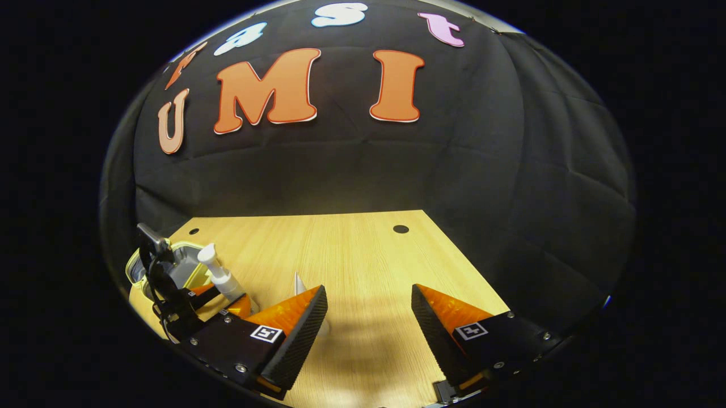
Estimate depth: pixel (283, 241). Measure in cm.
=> 51.7
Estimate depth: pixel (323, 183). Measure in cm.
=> 60.7
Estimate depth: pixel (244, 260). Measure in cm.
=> 41.7
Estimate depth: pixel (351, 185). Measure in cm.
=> 62.7
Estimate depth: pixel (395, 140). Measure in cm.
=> 55.4
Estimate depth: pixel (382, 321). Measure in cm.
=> 27.7
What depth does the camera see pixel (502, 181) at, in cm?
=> 51.6
